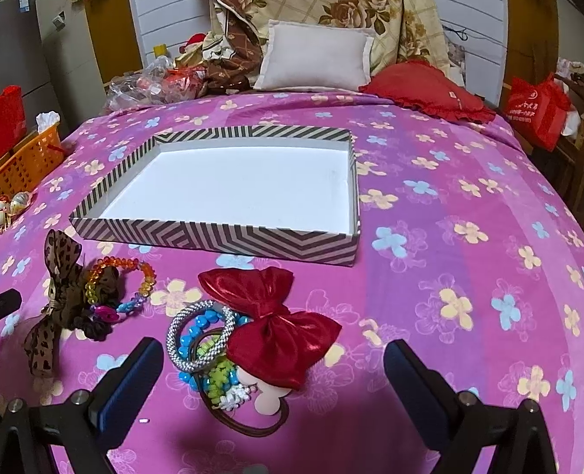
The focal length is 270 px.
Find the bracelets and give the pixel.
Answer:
(200, 335)

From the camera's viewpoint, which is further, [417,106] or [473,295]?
[417,106]

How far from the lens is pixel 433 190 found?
30.8cm

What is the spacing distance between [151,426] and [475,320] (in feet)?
0.843

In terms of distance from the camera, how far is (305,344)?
155 millimetres

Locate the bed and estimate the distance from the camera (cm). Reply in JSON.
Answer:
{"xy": [457, 248], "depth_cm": 23.3}

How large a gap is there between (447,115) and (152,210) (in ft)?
2.219

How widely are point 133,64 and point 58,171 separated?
0.964m

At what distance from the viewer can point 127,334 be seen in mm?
175

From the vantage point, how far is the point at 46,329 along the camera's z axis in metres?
0.152

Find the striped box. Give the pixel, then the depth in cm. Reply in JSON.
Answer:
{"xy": [214, 236], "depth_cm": 22.0}

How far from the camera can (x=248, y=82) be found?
87.0cm

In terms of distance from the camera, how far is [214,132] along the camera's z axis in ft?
1.264

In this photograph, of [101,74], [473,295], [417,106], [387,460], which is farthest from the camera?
[101,74]

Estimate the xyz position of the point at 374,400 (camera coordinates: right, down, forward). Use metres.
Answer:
(0.055, 0.101, 0.139)

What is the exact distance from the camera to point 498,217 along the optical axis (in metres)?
0.272

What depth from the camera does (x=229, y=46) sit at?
32.88 inches

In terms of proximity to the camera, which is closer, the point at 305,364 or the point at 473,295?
the point at 305,364

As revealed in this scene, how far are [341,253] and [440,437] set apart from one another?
164mm

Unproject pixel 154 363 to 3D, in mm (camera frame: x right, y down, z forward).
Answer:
(-56, 51, 89)
